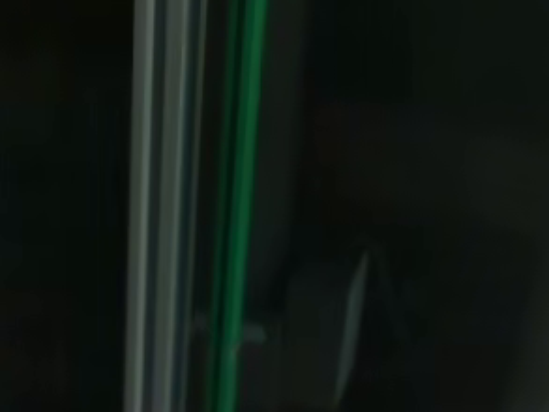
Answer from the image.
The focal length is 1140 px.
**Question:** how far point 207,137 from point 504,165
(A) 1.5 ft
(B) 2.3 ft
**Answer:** (B) 2.3 ft

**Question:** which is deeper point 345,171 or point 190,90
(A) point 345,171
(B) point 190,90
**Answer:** (A) point 345,171

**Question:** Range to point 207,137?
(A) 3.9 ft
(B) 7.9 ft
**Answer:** (B) 7.9 ft

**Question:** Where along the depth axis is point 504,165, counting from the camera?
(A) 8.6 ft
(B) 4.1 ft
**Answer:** (A) 8.6 ft

